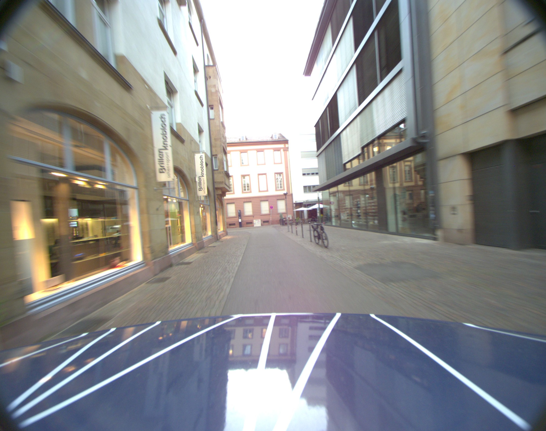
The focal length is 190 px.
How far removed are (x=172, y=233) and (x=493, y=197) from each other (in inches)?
470

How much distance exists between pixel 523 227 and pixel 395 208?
450 centimetres

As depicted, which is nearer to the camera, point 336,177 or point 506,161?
point 506,161

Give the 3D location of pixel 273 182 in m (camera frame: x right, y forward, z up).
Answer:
(-0.11, 31.74, 5.87)

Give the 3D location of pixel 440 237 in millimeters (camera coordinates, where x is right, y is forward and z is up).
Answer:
(6357, 7333, -776)

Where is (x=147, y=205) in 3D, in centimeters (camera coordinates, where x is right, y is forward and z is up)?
(-363, 550, 34)

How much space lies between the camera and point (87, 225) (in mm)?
12353

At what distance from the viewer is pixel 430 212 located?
744 centimetres

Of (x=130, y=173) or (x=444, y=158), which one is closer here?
(x=130, y=173)

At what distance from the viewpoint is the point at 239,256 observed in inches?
327

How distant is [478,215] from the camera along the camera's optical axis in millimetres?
6296

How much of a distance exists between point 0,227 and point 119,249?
2.93 metres

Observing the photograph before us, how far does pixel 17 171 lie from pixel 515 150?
10608 millimetres

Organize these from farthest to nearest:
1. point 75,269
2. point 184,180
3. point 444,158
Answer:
point 184,180, point 444,158, point 75,269

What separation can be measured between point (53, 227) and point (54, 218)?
0.56 feet

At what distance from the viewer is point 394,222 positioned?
33.6ft

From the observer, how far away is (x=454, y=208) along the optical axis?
21.9ft

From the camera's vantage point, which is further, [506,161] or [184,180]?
[184,180]

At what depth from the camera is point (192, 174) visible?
9.50m

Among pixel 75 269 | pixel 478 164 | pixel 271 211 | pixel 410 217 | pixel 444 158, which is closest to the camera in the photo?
pixel 75 269

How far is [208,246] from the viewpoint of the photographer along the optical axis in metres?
11.2

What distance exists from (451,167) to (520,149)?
154 cm

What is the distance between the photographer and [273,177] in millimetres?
30972
